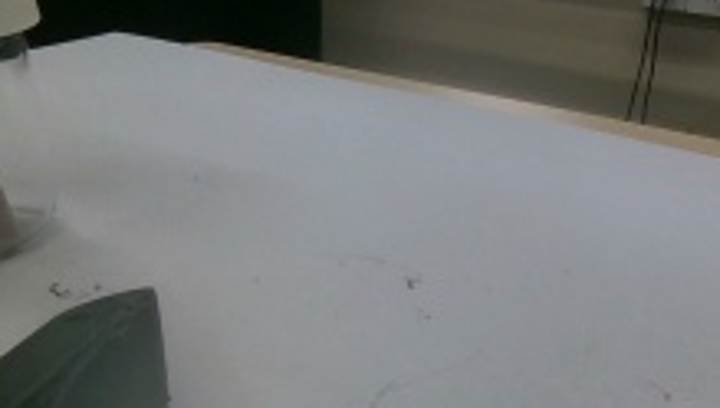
<question>Camera-to-point at (x=310, y=166) range in inches? Roughly is fine.</question>
<answer>15 in</answer>
<question>Is the point at (x=14, y=271) in front of the point at (x=369, y=64), as seen from the camera?</question>
<answer>yes</answer>
<question>depth check: the point at (x=478, y=406) vs the point at (x=129, y=129), which is farther</question>
<answer>the point at (x=129, y=129)</answer>
<question>The point at (x=392, y=366) further away than the point at (x=603, y=228)?</question>
<answer>no</answer>
<question>Using depth, how far is the point at (x=392, y=366) from the point at (x=603, y=228) in inches? Roughly is fine.</question>
<answer>6 in</answer>
<question>Between the point at (x=14, y=271) and the point at (x=369, y=64), what's the distance in inches? Roughly is fine.</question>
<answer>61 in</answer>
